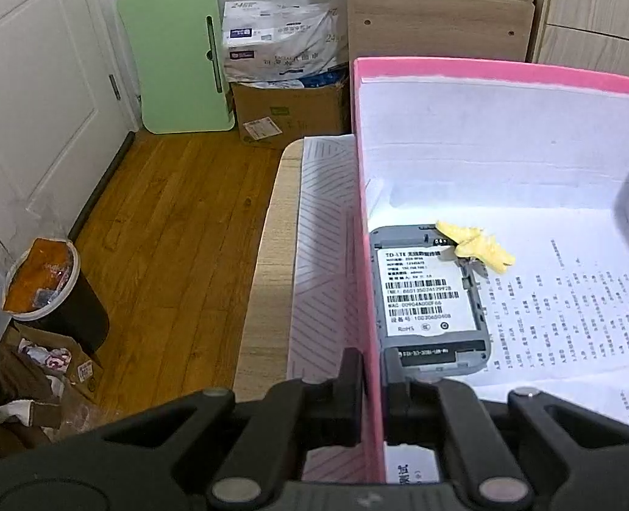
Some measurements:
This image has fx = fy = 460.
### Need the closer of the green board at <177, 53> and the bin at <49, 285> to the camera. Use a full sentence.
Measured from the camera, the closer of the green board at <177, 53> and the bin at <49, 285> is the bin.

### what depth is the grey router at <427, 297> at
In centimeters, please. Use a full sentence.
The range from the camera to the grey router at <427, 297> is 24 cm.

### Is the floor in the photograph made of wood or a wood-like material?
Yes, the floor has a wooden appearance.

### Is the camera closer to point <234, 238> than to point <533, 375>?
No

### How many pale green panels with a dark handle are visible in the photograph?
There is one such panel.

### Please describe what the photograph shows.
A black gripper is positioned over a pink-edged white box holding a grey device with a white printed label and a small yellow object, with a room containing a waste bin, cardboard boxes and a white door in the background.

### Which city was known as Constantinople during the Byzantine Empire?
Istanbul.

